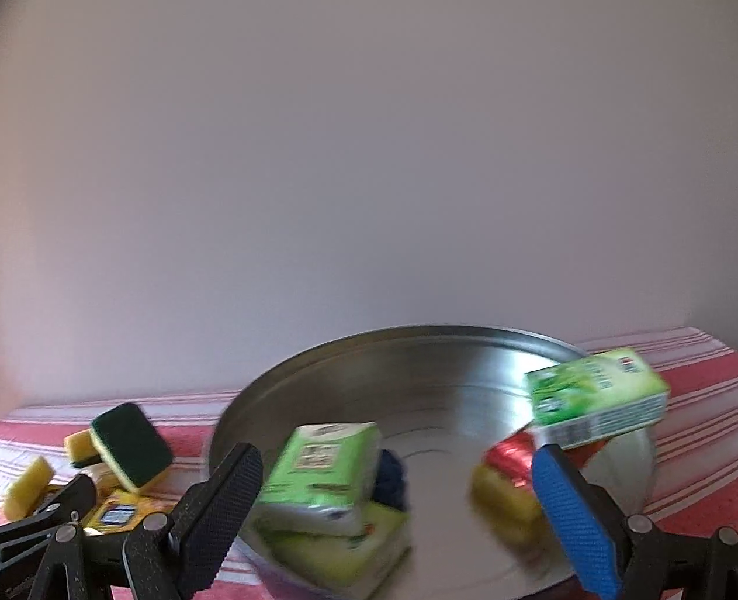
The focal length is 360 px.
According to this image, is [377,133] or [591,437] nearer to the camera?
[591,437]

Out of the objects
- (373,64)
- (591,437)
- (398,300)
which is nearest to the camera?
(591,437)

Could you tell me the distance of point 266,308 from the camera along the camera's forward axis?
41.3 centimetres

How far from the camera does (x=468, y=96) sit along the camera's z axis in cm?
33.9

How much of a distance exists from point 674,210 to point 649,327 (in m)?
0.185

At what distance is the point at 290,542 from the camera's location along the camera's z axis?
6.03 inches

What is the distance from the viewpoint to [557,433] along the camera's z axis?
158 millimetres

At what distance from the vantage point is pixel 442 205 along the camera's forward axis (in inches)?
15.10

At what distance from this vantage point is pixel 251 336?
1.381 ft

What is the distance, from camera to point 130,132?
33.5 centimetres

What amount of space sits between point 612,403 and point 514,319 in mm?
278

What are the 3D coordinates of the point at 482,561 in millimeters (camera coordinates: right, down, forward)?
(68, 158, 171)

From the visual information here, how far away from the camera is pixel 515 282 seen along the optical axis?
41.1 centimetres

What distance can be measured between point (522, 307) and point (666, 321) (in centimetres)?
27.4

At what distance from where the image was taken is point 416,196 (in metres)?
0.381

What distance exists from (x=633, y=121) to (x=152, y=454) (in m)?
0.629

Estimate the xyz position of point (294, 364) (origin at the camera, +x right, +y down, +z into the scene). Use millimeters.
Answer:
(-61, 51, 288)

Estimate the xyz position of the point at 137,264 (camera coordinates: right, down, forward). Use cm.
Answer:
(-29.0, -5.3, 38.6)

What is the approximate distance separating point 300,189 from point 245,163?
0.070 meters

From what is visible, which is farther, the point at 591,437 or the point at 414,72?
the point at 414,72

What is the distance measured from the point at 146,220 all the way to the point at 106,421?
250 millimetres

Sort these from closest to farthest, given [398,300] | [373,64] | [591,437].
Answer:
[591,437] < [373,64] < [398,300]

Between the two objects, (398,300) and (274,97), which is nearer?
(274,97)
